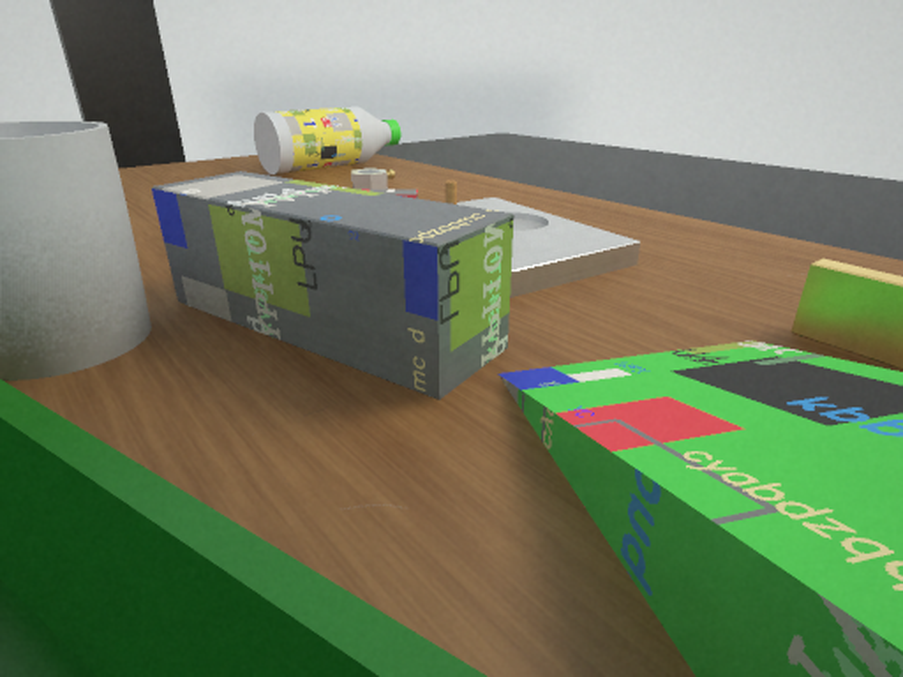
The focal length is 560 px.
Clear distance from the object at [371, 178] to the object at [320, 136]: 94 mm
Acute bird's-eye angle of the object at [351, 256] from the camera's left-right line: 35°
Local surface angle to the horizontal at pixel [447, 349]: 90°
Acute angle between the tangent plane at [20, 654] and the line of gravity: 90°
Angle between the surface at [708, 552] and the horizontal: 90°
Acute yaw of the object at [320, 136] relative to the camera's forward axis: 49°
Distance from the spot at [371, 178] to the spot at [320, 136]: 131 mm
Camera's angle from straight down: 64°
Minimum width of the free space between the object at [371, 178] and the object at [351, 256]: 227 mm
